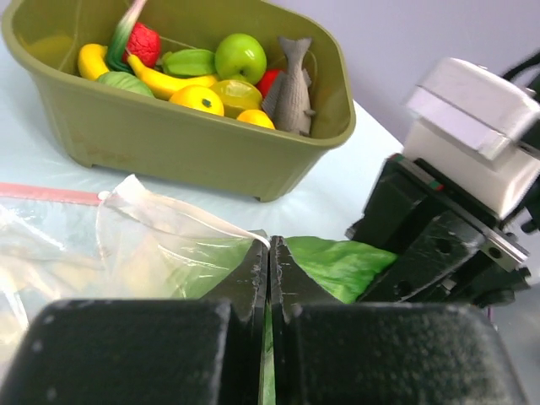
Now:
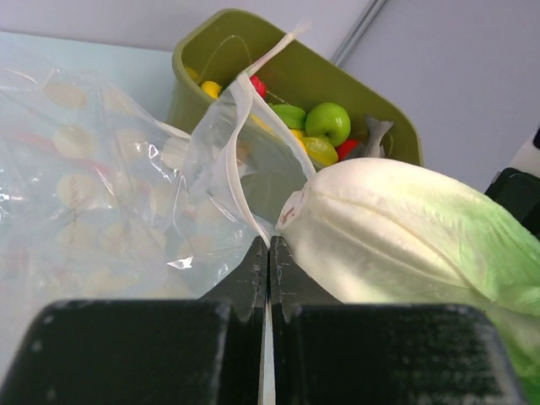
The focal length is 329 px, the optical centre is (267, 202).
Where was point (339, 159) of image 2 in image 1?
[263, 95]
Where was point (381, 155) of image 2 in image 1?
[306, 81]
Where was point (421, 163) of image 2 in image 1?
[346, 79]
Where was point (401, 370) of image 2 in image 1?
on the gripper
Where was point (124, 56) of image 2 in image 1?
out of view
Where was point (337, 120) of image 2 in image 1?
[247, 53]
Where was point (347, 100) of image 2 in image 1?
[254, 25]
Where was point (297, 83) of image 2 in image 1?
[192, 19]
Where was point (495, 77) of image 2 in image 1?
out of view
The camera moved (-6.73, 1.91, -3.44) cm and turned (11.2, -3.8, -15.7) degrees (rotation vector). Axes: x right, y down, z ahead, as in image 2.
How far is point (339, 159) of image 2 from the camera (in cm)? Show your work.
Match in image 1: (263, 95)
Lens distortion: small
Corrected for the turn = (263, 95) rotated by (-11.2, 3.8, 15.7) degrees = (304, 167)
Disparity in x = 304 - 339 = -35 px
Pixels from centre = 304 - 267 = 37 px
Depth = (focal length * move right - pixels from centre * move ahead) / disparity = (329 * (-6.73) - 37 * (-3.44)) / (-35) = (-2214.17 - (-127.28)) / (-35) = -2086.89 / (-35) = 59.6 cm
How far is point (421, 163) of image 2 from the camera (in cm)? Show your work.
Match in image 1: (346, 79)
Lens distortion: small
Corrected for the turn = (346, 79) rotated by (-11.2, 3.8, 15.7) degrees = (386, 173)
Disparity in x = 386 - 421 = -35 px
Pixels from centre = 386 - 267 = 119 px
Depth = (focal length * move right - pixels from centre * move ahead) / disparity = (329 * (-6.73) - 119 * (-3.44)) / (-35) = (-2214.17 - (-409.36)) / (-35) = -1804.81 / (-35) = 51.6 cm
